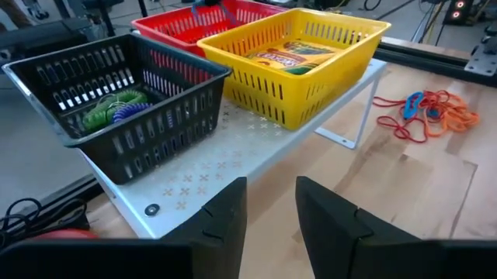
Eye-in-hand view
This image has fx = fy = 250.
Should the gripper move to the right or to the left in order to pull away from the yellow basket seen at (303,65)? -> Left
If you use the yellow basket seen at (303,65) as a reference, is the black basket seen at (117,109) on the left or the right in the photo? -> Left
To be placed on the yellow basket seen at (303,65), does the black basket seen at (117,109) have to go down or up in the frame? -> Up
